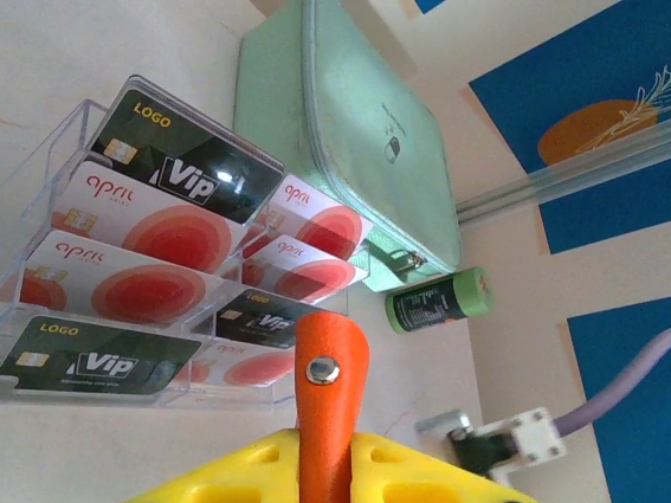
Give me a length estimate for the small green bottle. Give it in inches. About 4.3 inches
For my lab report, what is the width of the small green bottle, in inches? About 1.8 inches
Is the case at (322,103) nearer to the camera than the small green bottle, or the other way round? The case
